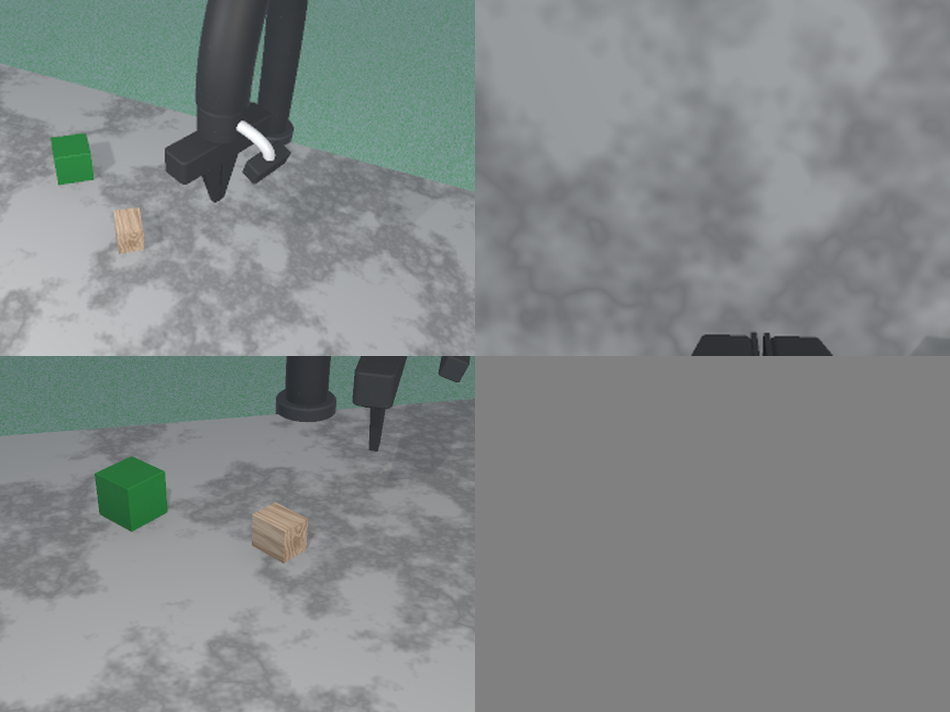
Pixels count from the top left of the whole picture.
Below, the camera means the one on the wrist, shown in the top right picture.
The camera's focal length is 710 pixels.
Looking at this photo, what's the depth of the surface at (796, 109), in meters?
about 0.19 m
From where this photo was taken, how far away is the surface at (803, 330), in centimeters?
about 21 cm
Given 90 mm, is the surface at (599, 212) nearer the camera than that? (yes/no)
no
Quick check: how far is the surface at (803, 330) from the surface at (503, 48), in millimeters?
about 118 mm
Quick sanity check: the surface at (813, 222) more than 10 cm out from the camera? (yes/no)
yes
